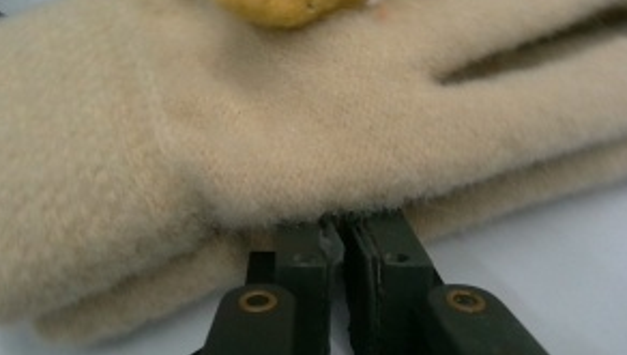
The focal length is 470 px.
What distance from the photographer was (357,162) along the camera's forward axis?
84mm

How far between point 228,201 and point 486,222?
55mm

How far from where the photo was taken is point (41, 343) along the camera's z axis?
10.5 centimetres

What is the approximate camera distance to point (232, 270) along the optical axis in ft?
0.31

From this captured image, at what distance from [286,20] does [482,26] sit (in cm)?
4.0

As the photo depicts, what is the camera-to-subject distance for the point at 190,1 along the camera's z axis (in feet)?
0.33

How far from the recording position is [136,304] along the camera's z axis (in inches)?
3.64

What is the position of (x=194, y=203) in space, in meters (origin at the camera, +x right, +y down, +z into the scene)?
(-0.021, 0.005, 0.082)

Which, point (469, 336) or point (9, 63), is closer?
point (469, 336)

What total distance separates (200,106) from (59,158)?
0.03 m

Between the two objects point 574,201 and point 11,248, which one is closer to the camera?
point 11,248

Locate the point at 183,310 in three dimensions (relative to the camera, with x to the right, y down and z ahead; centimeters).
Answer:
(-2.9, 2.9, 10.0)

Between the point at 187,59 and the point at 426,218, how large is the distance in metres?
0.06

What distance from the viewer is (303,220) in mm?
86

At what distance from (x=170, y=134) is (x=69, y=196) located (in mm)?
22

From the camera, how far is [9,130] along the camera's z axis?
0.272ft

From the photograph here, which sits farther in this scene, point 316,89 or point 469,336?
point 316,89

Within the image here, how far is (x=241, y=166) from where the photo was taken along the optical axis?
0.08m

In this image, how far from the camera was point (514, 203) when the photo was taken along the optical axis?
9.9 cm

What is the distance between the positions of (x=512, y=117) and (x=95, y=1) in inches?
3.51

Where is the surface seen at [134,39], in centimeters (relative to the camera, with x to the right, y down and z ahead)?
(-3.6, -2.8, 9.4)
